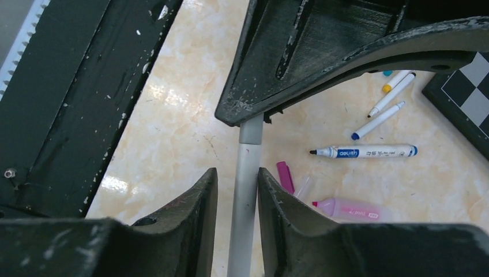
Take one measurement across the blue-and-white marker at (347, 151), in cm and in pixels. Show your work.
True span ≈ 13.8 cm
Edges: (309, 152), (417, 150)
Span in the image = √((417 − 309)² + (152 − 150)²) = 108 px
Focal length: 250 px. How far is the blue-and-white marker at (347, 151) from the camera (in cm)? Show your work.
Distance = focal length × true span ÷ span in the image = 250 × 13.8 ÷ 108 = 31.9 cm
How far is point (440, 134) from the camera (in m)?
0.329
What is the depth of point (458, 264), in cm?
3.2
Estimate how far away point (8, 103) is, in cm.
25.3
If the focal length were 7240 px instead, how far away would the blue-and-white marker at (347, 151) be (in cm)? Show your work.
Distance = focal length × true span ÷ span in the image = 7240 × 13.8 ÷ 108 = 925.1 cm
